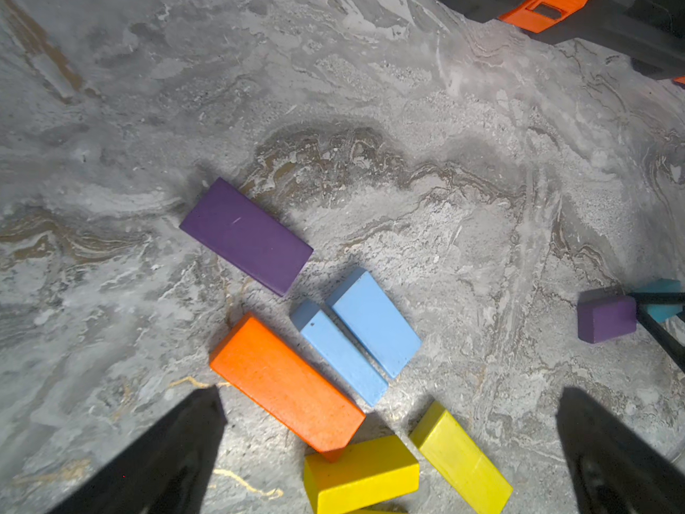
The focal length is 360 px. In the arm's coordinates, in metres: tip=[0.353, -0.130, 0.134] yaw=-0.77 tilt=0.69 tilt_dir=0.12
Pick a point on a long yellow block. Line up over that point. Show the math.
Long yellow block: at (441, 439)
Where the gripper would land: (304, 326)
Gap right in the image: about 0.093 m
Gap up in the image: about -0.083 m
Image right, in the arm's axes = (cos(yaw), sin(yaw)) = (cos(-0.77), sin(-0.77)) = (0.718, -0.696)
Image up, in the arm's axes = (-sin(yaw), cos(yaw)) = (0.696, 0.718)
Move = gap right * image right + gap up * image up = 0.093 * (0.718, -0.696) + (-0.083) * (0.696, 0.718) = (0.009, -0.124) m
New position = tip + move = (0.353, -0.130) + (0.009, -0.124) = (0.362, -0.254) m
Distance to move = sqrt(0.009^2 + (-0.124)^2) = 0.124 m
Lined up before the move (within 0.02 m)? 0.124 >= 0.02, so no
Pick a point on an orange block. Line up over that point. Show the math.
Orange block: at (254, 359)
Where the gripper would land: (304, 326)
Gap right in the image: about -0.022 m
Gap up in the image: about -0.016 m
Image right, in the arm's axes = (cos(yaw), sin(yaw)) = (cos(-0.77), sin(-0.77)) = (0.718, -0.696)
Image up, in the arm's axes = (-sin(yaw), cos(yaw)) = (0.696, 0.718)
Move = gap right * image right + gap up * image up = -0.022 * (0.718, -0.696) + (-0.016) * (0.696, 0.718) = (-0.027, 0.004) m
New position = tip + move = (0.353, -0.130) + (-0.027, 0.004) = (0.326, -0.126) m
Distance to move = sqrt((-0.027)^2 + 0.004^2) = 0.027 m
Lined up before the move (within 0.02 m)? 0.027 >= 0.02, so no
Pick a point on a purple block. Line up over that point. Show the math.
Purple block: at (229, 224)
Where the gripper would land: (304, 326)
Gap right in the image: about -0.035 m
Gap up in the image: about 0.048 m
Image right, in the arm's axes = (cos(yaw), sin(yaw)) = (cos(-0.77), sin(-0.77)) = (0.718, -0.696)
Image up, in the arm's axes = (-sin(yaw), cos(yaw)) = (0.696, 0.718)
Move = gap right * image right + gap up * image up = -0.035 * (0.718, -0.696) + 0.048 * (0.696, 0.718) = (0.008, 0.059) m
New position = tip + move = (0.353, -0.130) + (0.008, 0.059) = (0.361, -0.071) m
Distance to move = sqrt(0.008^2 + 0.059^2) = 0.060 m
Lined up before the move (within 0.02 m)? 0.060 >= 0.02, so no
